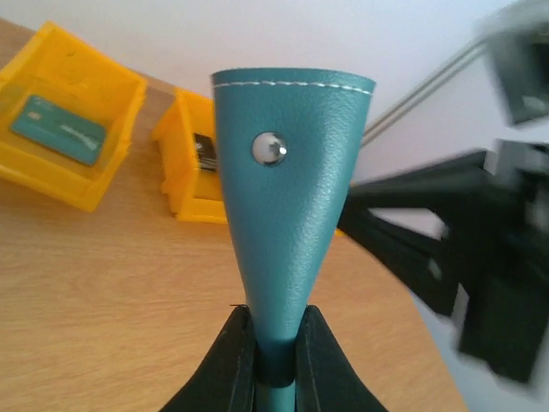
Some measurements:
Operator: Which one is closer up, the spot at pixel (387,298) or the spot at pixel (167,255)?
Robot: The spot at pixel (167,255)
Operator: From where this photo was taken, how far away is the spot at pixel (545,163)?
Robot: 6.0 in
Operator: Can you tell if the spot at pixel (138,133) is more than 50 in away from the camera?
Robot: No
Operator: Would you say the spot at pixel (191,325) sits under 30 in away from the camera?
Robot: Yes
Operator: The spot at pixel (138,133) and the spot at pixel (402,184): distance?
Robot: 16.9 in
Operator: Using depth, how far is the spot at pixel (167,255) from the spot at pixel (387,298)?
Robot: 18.4 in
